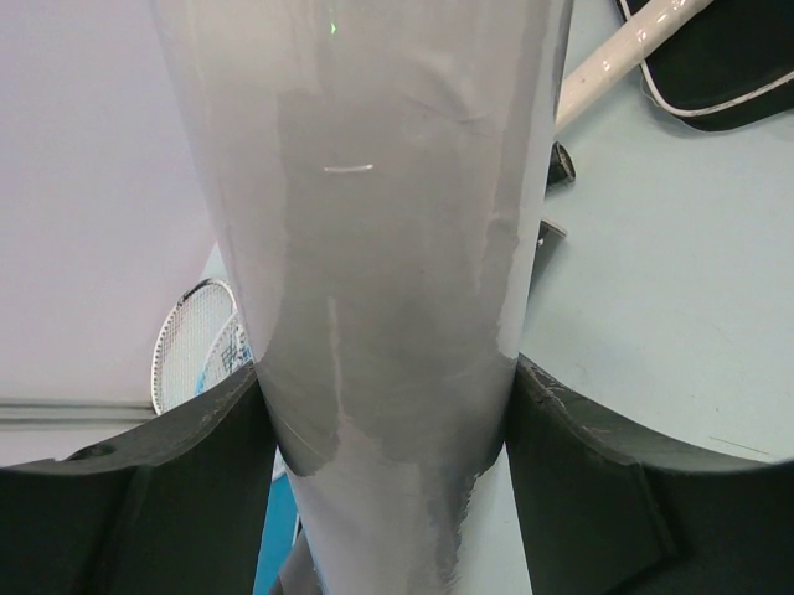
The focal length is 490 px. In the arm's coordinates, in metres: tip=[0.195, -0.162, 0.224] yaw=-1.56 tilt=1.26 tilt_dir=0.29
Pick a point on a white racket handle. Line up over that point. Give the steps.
White racket handle: pixel (575, 98)
Going straight down, the gripper lands at: (620, 396)
Offset right in the image ≈ 0.006 m (measured in the arm's xy plane; from this camera angle, the point appears left of the landing spot)
Offset up in the image ≈ 0.196 m
Image right, in the arm's axes = (cos(yaw), sin(yaw)) = (cos(-1.56), sin(-1.56)) = (0.011, -1.000)
Image up, in the arm's axes = (-sin(yaw), cos(yaw)) = (1.000, 0.011)
Move = offset right * image right + offset up * image up = 0.006 * (0.011, -1.000) + 0.196 * (1.000, 0.011) = (0.196, -0.004) m
Goal = tip + move = (0.195, -0.162) + (0.196, -0.004) = (0.391, -0.166) m
Distance to move = sqrt(0.196^2 + (-0.004)^2) = 0.196 m
Lined up before the move (within 0.02 m)? 0.196 >= 0.02, so no
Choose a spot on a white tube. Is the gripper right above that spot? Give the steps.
White tube: pixel (374, 135)
Going straight down, the gripper lands at: (620, 396)
Offset right in the image ≈ 0.056 m (measured in the arm's xy plane; from this camera angle, the point appears left of the landing spot)
Offset up in the image ≈ 0.018 m
Image right, in the arm's axes = (cos(yaw), sin(yaw)) = (cos(-1.56), sin(-1.56)) = (0.011, -1.000)
Image up, in the arm's axes = (-sin(yaw), cos(yaw)) = (1.000, 0.011)
Move = offset right * image right + offset up * image up = 0.056 * (0.011, -1.000) + 0.018 * (1.000, 0.011) = (0.019, -0.056) m
Goal = tip + move = (0.195, -0.162) + (0.019, -0.056) = (0.214, -0.218) m
Distance to move = sqrt(0.019^2 + (-0.056)^2) = 0.059 m
Lined up (within 0.02 m)? 0.059 >= 0.02, so no
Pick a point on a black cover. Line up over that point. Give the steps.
Black cover: pixel (721, 71)
Going straight down, the gripper lands at: (620, 396)
Offset right in the image ≈ 0.086 m
Offset up in the image ≈ 0.182 m
Image right, in the arm's axes = (cos(yaw), sin(yaw)) = (cos(-1.56), sin(-1.56)) = (0.011, -1.000)
Image up, in the arm's axes = (-sin(yaw), cos(yaw)) = (1.000, 0.011)
Move = offset right * image right + offset up * image up = 0.086 * (0.011, -1.000) + 0.182 * (1.000, 0.011) = (0.183, -0.084) m
Goal = tip + move = (0.195, -0.162) + (0.183, -0.084) = (0.378, -0.246) m
Distance to move = sqrt(0.183^2 + (-0.084)^2) = 0.201 m
Lined up before the move (within 0.02 m)? 0.201 >= 0.02, so no
